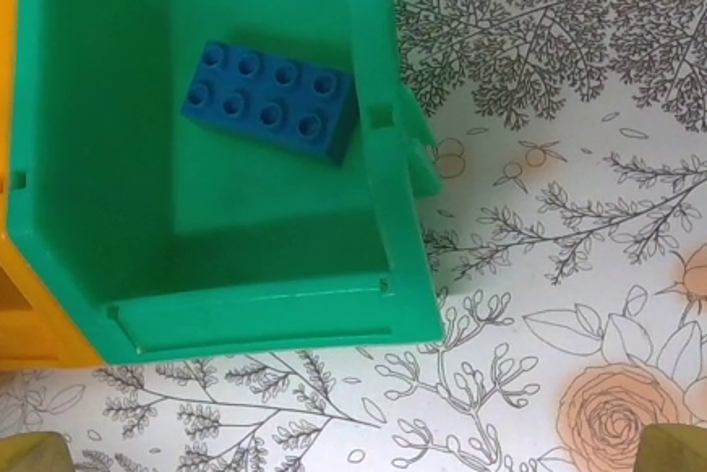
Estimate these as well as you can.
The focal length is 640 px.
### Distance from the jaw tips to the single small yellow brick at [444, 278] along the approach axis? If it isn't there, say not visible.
not visible

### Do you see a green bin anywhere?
yes

